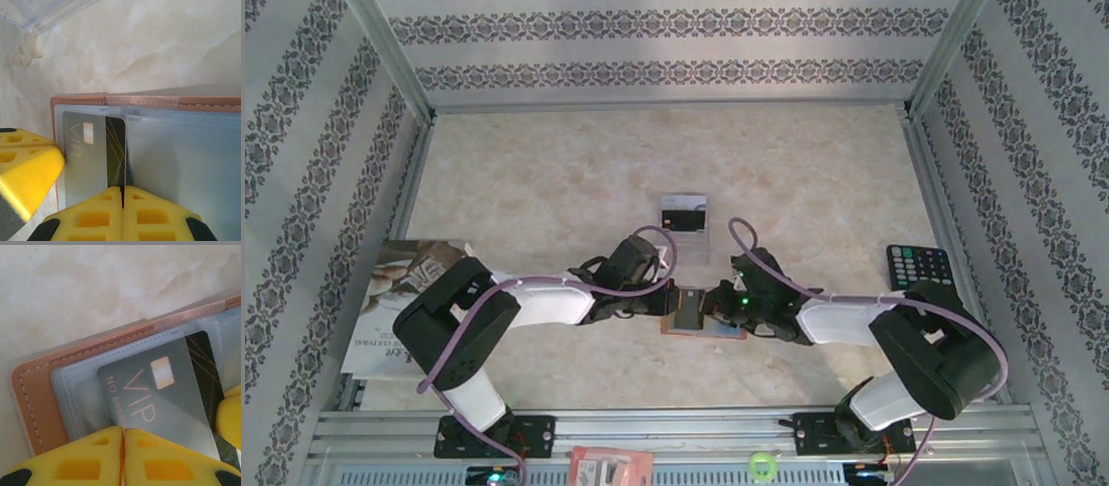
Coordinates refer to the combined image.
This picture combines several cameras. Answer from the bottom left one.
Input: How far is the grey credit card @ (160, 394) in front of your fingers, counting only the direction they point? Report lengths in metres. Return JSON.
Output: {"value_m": 0.02}
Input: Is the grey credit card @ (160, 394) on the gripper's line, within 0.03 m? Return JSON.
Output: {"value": true}
